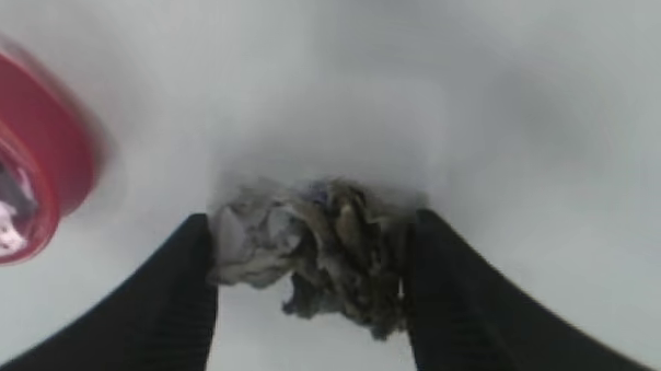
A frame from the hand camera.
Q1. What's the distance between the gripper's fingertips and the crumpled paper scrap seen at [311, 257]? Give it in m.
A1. 0.011 m

